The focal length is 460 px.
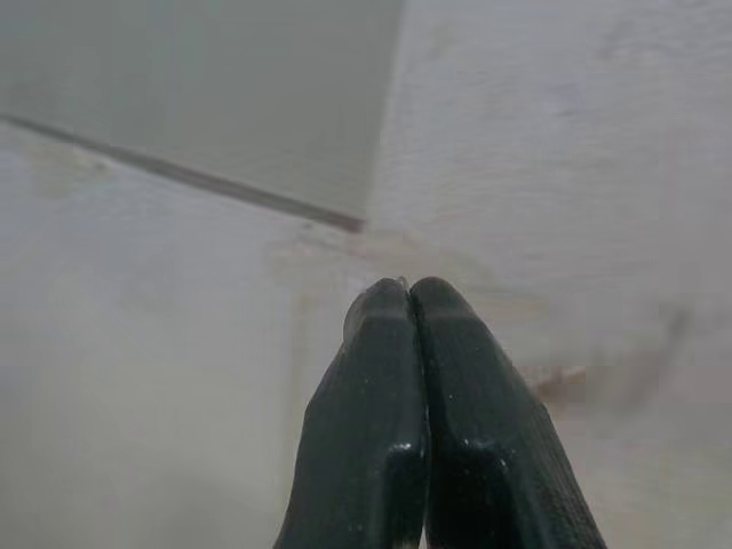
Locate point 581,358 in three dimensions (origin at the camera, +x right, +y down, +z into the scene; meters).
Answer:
(0.123, 0.052, 0.266)

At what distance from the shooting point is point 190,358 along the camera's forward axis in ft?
1.220

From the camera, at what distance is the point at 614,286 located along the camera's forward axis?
0.806 ft

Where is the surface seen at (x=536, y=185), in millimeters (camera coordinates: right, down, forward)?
(88, -42, 240)

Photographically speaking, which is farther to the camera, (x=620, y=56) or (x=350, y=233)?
(x=350, y=233)

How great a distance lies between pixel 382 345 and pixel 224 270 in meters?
0.277

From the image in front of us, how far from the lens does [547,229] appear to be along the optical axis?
246mm

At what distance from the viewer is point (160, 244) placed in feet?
1.109

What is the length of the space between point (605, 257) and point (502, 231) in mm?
53

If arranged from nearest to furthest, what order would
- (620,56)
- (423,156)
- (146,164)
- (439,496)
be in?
(439,496) < (620,56) < (423,156) < (146,164)

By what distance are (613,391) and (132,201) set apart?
1.102ft

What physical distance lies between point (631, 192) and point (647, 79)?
51 millimetres

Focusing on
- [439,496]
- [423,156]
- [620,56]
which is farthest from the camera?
[423,156]

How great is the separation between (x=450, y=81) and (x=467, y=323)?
19.1 cm

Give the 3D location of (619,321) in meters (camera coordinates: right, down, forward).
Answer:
(0.137, 0.029, 0.252)

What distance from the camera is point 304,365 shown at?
0.335m

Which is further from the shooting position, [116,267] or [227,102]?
[116,267]

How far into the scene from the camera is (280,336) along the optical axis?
1.089 ft

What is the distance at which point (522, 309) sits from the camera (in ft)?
0.874

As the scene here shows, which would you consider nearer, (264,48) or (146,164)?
(264,48)

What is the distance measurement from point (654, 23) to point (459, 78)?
84 mm

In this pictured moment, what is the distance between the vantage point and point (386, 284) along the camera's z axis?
0.094 meters

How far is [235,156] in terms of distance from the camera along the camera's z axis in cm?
28.9
